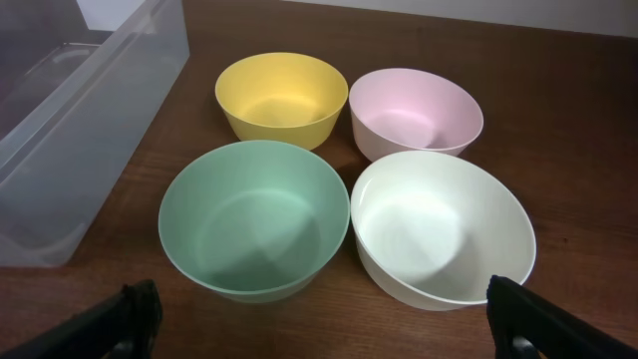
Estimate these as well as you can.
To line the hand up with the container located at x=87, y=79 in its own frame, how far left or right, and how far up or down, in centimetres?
left by 14.8 centimetres, up by 4.4 centimetres

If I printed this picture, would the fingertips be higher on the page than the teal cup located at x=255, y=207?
no

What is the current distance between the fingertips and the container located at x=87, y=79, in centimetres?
approx. 20.9 centimetres

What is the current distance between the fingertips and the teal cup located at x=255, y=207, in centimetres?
approx. 17.2 centimetres

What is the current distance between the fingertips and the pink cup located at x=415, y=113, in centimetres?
approx. 29.7 centimetres

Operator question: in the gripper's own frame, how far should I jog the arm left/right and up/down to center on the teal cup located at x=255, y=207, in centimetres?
left by 4.9 centimetres, down by 5.8 centimetres

